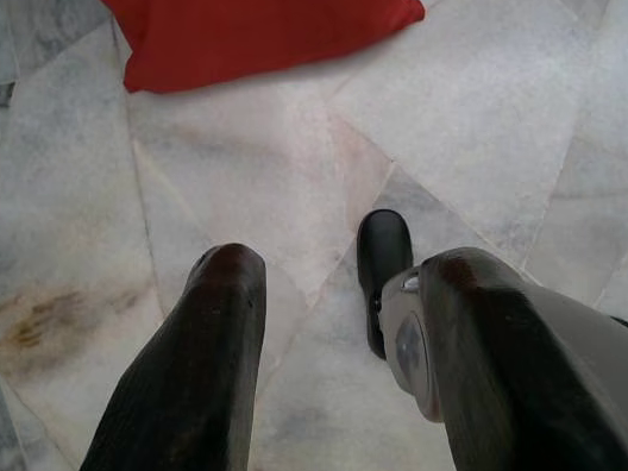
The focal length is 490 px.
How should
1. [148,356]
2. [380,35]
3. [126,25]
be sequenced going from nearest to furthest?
1. [148,356]
2. [126,25]
3. [380,35]

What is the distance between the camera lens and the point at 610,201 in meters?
0.631

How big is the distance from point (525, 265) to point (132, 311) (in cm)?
53.8

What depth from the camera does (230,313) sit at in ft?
0.232

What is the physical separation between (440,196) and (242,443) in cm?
60.2

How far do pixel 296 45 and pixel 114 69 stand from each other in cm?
25.5

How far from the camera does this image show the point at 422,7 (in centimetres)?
62.9

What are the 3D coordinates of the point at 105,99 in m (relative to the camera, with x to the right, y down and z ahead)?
(-0.287, -0.187, 0.655)

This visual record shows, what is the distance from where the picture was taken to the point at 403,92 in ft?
2.082

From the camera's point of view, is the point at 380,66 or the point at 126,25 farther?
the point at 380,66

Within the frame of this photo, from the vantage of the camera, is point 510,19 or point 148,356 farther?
point 510,19

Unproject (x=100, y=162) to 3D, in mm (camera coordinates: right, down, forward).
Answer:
(-296, -101, 660)

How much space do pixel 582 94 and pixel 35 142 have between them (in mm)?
742

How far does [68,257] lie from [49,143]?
0.529 feet

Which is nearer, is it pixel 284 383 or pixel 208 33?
pixel 208 33

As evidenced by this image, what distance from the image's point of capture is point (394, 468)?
0.652m

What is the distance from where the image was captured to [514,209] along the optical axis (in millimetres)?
636

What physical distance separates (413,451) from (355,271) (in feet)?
0.843

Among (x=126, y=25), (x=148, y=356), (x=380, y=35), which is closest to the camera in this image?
(x=148, y=356)

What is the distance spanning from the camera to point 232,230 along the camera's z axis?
0.653m

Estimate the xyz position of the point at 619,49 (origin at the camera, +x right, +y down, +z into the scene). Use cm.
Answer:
(39.5, -24.1, 62.5)

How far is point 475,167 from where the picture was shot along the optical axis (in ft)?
2.085

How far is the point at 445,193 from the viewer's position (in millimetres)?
638
